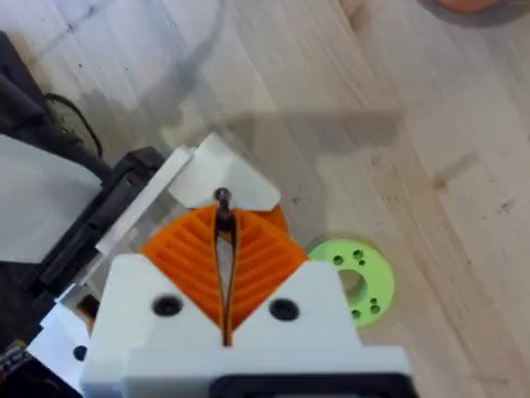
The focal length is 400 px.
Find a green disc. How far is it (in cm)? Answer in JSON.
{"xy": [361, 265], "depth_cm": 38.7}
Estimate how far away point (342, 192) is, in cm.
39.2
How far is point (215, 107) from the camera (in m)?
0.392
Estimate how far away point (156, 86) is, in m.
0.395
